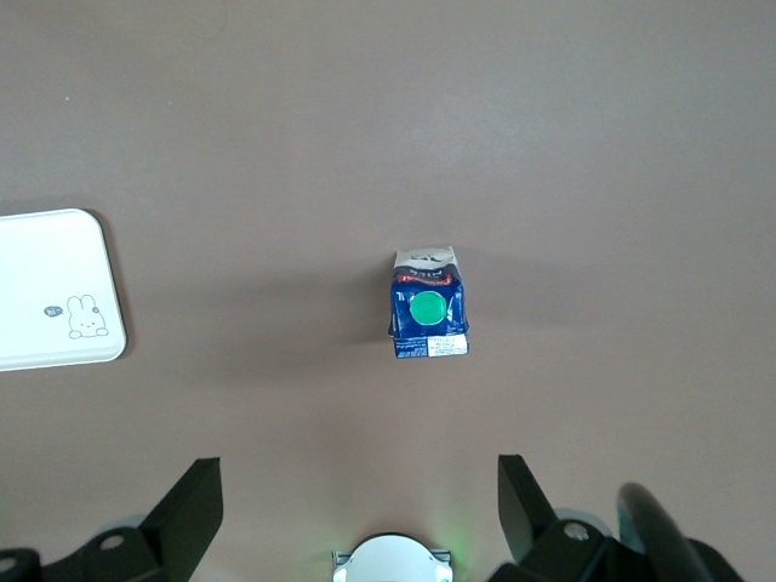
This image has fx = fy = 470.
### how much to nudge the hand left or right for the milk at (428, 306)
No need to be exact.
Roughly 5 cm right for the milk at (428, 306).

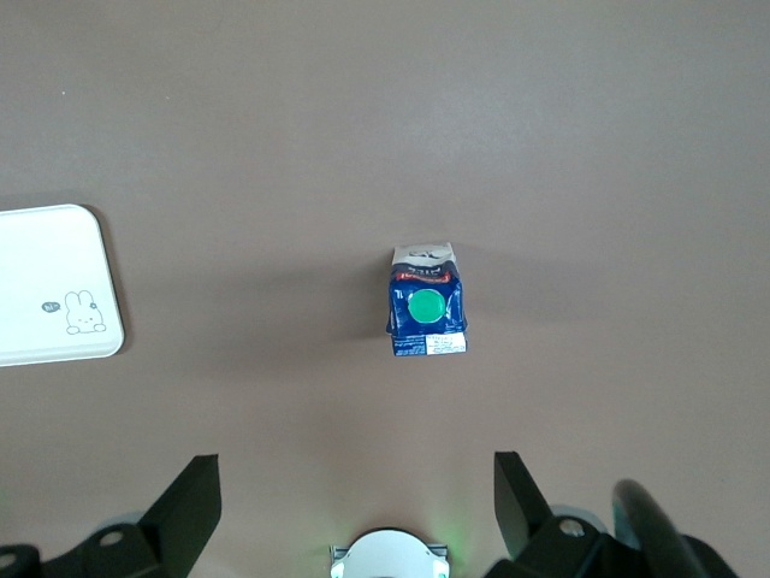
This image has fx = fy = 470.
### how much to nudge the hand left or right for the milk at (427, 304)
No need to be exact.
Roughly 5 cm right for the milk at (427, 304).

